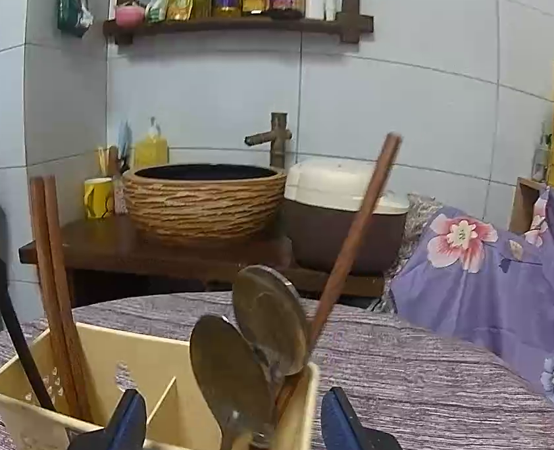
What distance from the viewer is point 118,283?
1014 millimetres

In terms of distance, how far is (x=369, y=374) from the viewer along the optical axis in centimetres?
41.7

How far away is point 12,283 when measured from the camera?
0.882m

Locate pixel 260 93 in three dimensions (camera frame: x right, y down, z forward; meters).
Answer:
(-0.041, -0.378, 1.119)

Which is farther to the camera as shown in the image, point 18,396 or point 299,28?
point 299,28

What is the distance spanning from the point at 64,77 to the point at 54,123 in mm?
133

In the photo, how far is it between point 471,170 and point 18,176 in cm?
122.2

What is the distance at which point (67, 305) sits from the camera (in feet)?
0.618

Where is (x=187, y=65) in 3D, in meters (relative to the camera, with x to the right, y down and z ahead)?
(-0.250, -0.479, 1.113)

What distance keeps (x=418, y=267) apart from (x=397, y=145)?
1.936 feet

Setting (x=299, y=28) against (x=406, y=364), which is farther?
(x=299, y=28)

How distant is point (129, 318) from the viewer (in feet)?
1.657

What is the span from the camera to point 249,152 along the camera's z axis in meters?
1.163

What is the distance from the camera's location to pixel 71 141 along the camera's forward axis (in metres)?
0.983

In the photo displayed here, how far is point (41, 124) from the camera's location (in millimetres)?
848

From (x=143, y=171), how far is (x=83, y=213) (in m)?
0.263

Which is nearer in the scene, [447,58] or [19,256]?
[19,256]
